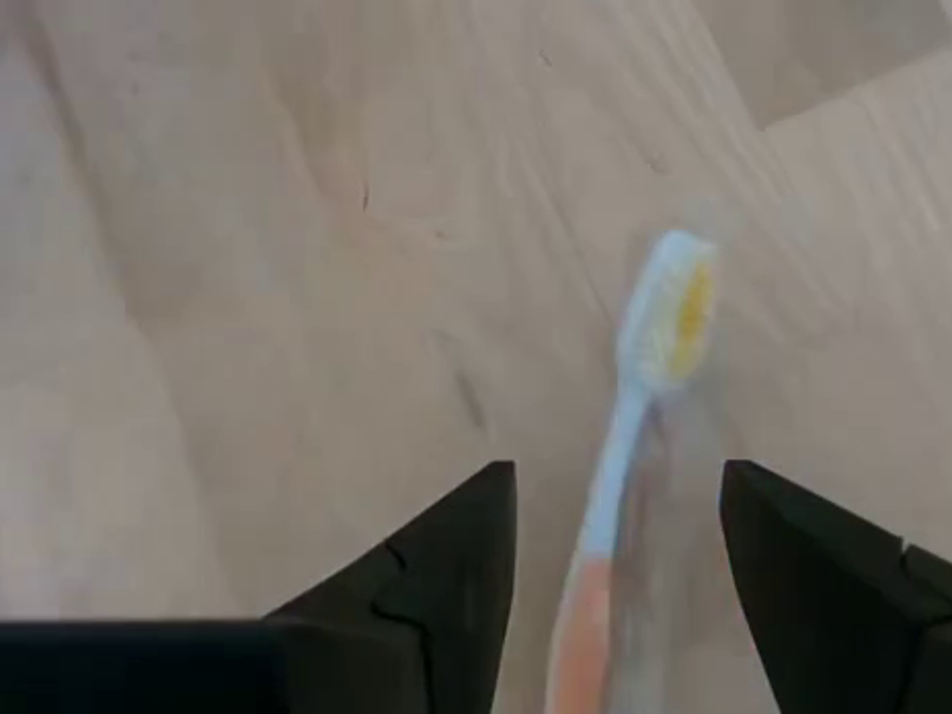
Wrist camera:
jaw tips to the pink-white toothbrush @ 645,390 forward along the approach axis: 2.9 centimetres
